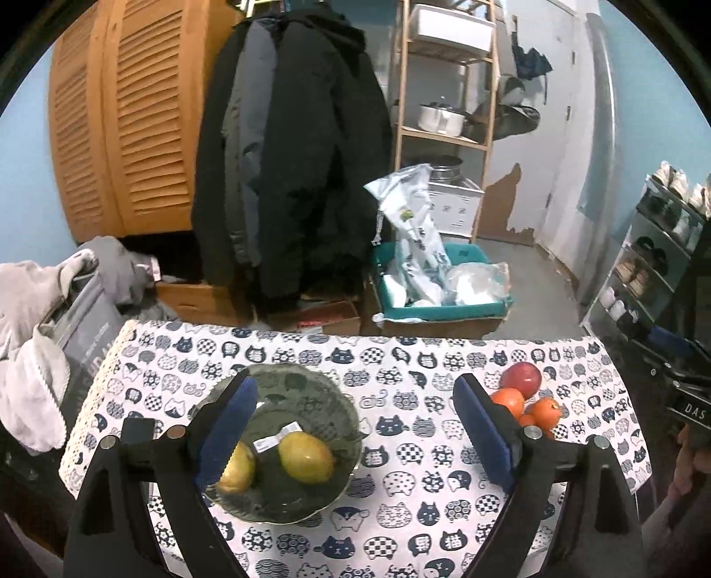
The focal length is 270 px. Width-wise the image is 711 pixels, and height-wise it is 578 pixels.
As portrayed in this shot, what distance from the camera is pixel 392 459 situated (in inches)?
12.44

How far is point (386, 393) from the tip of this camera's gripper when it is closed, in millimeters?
289

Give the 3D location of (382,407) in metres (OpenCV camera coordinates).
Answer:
(0.043, 0.159, 0.381)

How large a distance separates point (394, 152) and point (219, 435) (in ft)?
2.665

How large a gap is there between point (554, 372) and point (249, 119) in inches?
32.55

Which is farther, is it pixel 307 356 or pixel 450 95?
pixel 450 95

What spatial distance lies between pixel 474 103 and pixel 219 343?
3.809 ft

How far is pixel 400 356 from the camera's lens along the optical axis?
17.65 inches

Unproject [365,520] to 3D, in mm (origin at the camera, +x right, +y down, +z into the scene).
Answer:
(14, 274, 257)

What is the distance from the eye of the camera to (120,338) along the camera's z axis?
42.2 centimetres

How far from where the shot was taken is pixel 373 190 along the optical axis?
0.534m

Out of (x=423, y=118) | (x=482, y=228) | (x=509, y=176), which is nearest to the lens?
(x=423, y=118)

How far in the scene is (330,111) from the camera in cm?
48.6

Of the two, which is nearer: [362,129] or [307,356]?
[307,356]

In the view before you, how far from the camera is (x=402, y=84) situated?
583 millimetres

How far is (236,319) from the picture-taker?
88.6 cm

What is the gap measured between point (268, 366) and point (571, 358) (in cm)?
63.4

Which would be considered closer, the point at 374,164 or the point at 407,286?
the point at 374,164

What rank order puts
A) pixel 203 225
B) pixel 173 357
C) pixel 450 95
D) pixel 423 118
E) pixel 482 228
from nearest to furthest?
pixel 173 357 → pixel 203 225 → pixel 423 118 → pixel 450 95 → pixel 482 228

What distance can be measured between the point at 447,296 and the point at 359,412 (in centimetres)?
40.1

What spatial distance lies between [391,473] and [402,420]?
3.27 inches

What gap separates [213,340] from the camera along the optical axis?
460 mm

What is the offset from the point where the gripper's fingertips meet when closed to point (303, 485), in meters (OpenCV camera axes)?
(-0.067, 0.214, 0.171)

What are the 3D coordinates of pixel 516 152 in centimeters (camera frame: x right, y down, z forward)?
(102.3, -92.9, 130.8)

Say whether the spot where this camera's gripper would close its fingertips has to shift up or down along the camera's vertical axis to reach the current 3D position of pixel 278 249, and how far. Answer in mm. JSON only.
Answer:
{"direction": "up", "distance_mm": 148}

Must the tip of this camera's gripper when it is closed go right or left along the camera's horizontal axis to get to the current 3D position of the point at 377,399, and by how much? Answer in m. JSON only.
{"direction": "right", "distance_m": 0.036}

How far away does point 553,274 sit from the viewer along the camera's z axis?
4.750 ft
